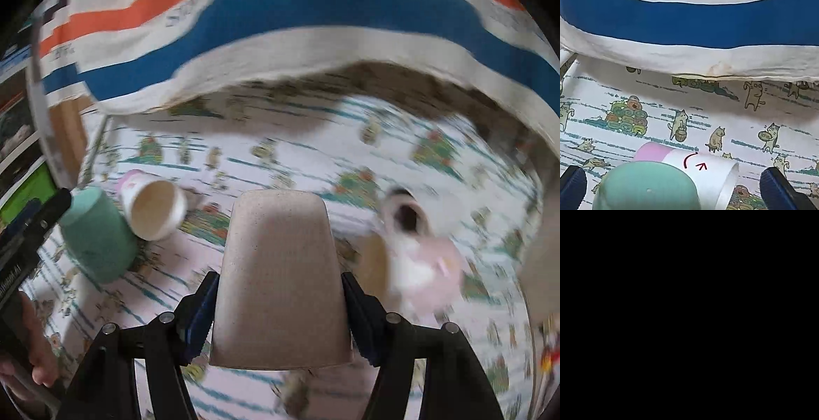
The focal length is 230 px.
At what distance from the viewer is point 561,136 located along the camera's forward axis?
1.170 feet

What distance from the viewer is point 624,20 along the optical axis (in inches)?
10.93

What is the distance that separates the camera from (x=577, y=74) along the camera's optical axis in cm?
34.4

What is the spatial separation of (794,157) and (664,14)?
12.64 inches

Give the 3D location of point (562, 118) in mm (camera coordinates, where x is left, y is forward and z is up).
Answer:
(225, 357, -24)

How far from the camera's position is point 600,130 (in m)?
0.367

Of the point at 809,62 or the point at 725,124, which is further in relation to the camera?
the point at 725,124

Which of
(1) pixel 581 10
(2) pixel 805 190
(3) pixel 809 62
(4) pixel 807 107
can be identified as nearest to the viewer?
(3) pixel 809 62

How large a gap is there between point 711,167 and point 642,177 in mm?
76

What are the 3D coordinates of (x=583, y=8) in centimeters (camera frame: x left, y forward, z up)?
(14.2, 26.3, 13.3)

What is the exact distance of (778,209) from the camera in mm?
92

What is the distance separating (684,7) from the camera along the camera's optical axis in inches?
11.25

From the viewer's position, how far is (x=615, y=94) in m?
0.369

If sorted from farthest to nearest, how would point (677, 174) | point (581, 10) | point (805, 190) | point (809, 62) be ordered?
point (805, 190), point (581, 10), point (809, 62), point (677, 174)

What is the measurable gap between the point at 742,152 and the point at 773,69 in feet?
0.550

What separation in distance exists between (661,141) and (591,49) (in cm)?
18.5

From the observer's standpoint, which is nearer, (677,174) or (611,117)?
(677,174)

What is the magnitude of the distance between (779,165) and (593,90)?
0.350 metres

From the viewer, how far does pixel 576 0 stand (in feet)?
0.848

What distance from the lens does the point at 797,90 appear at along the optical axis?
34.3 cm

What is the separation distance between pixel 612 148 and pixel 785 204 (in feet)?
1.053

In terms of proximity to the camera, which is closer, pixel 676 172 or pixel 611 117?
pixel 676 172

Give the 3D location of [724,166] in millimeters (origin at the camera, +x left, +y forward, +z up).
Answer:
(-35, 212, -60)
